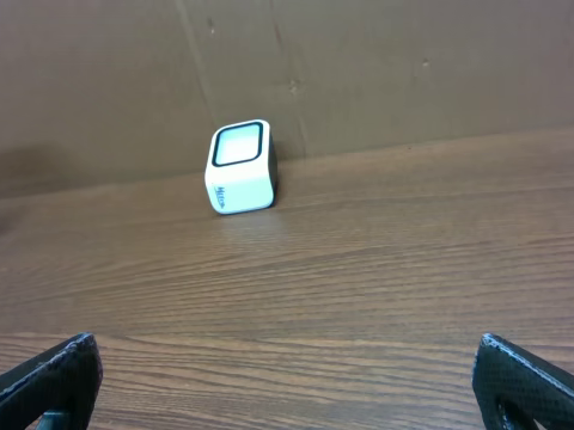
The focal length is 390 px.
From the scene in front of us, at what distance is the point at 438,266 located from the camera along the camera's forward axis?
35.9cm

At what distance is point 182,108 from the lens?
0.658m

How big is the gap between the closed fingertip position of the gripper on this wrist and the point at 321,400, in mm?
204

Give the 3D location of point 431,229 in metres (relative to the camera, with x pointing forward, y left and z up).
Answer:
(0.409, -0.152, -0.016)

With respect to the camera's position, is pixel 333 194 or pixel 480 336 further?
pixel 333 194

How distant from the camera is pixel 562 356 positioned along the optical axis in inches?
10.18

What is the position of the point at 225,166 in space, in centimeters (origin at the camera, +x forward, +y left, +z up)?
(52.2, 8.3, 6.5)

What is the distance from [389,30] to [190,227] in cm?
38.2

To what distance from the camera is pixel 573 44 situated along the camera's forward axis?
48.4cm

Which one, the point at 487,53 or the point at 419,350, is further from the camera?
the point at 487,53

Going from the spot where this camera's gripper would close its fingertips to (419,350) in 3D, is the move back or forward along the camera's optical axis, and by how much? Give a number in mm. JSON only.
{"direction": "forward", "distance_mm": 194}

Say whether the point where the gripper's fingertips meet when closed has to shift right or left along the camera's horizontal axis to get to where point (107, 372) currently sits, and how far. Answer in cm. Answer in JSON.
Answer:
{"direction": "left", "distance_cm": 16.0}

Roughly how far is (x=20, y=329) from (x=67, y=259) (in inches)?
5.26

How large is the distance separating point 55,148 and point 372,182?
64.2cm

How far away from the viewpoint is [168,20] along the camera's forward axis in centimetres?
58.2

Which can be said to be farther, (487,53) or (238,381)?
(487,53)

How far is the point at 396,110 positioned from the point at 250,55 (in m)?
0.234

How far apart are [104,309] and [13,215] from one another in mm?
489

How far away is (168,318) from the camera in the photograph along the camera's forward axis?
38.8 cm

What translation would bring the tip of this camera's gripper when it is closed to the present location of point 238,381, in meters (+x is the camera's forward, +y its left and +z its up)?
(0.208, 0.037, -0.096)

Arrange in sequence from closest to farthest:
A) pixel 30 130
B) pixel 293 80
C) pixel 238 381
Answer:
1. pixel 238 381
2. pixel 293 80
3. pixel 30 130

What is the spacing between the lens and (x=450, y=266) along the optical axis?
1.166ft

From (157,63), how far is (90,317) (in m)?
0.412

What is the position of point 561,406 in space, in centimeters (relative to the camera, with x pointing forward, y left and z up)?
(6.6, -4.7, -3.3)

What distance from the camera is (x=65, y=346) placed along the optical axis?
0.082m

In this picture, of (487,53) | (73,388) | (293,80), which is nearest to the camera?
(73,388)

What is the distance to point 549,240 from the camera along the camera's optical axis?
354 mm
